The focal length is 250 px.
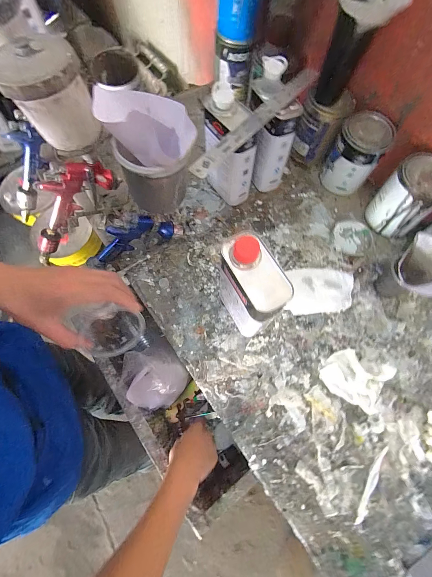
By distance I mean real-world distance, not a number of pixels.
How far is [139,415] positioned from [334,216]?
2.022 feet

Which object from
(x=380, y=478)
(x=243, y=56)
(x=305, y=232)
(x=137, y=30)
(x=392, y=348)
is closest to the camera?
(x=380, y=478)

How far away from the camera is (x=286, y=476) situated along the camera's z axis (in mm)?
403

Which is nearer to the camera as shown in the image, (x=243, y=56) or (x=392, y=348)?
(x=392, y=348)

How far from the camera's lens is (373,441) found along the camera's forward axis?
0.42 meters

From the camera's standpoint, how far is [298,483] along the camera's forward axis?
0.40 m

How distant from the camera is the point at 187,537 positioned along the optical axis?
1.01 m

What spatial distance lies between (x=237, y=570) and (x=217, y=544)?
4.27 inches

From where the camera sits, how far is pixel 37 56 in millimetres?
312

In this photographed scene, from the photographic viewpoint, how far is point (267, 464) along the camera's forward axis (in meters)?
0.41

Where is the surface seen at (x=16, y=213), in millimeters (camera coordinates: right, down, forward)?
(-871, -329, 1133)

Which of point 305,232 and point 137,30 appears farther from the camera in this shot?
point 137,30

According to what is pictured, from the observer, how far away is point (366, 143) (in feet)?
1.62

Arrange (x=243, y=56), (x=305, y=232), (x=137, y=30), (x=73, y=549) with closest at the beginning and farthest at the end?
(x=305, y=232)
(x=243, y=56)
(x=73, y=549)
(x=137, y=30)

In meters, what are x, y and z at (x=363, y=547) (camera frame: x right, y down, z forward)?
(0.232, 0.404, 0.372)

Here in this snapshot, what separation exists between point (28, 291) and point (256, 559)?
4.319 ft

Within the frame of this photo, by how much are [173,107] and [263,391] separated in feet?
1.50

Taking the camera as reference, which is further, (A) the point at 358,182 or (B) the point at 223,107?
(A) the point at 358,182

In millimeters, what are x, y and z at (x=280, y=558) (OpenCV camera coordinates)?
(251, 1032, 922)

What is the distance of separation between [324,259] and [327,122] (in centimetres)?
29.9

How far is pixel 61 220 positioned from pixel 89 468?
489 mm

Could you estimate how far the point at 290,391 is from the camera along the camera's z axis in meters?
0.44

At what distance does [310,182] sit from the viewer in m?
0.62
